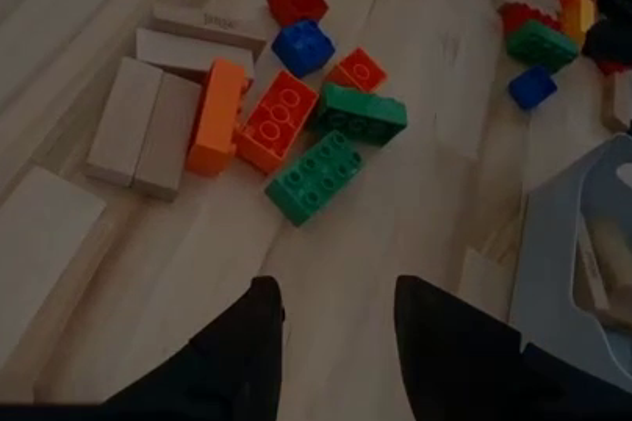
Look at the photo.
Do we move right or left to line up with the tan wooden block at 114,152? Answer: Left.
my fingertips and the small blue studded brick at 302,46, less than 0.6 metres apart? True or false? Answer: True.
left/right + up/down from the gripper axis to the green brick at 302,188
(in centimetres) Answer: 0.8 centimetres to the left, then 3.5 centimetres down.
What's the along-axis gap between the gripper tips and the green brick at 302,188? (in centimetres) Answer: 20.5 centimetres.
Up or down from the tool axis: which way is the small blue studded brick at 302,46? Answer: Up.
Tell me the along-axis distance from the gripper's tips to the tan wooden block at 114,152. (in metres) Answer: 0.175 metres.
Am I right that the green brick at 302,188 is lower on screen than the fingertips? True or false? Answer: False.
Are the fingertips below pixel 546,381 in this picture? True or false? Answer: False.
